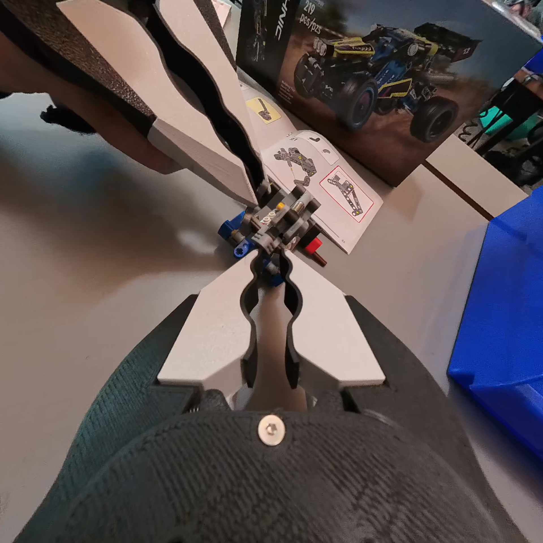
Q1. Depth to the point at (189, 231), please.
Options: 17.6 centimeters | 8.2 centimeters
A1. 17.6 centimeters

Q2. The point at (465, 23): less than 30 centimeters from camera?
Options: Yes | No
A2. Yes

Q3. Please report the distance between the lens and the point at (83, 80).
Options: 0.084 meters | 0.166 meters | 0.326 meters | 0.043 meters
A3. 0.084 meters

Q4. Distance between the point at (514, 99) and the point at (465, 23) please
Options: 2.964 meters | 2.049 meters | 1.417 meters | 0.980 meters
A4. 1.417 meters

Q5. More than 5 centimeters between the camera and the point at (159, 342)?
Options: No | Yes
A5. Yes

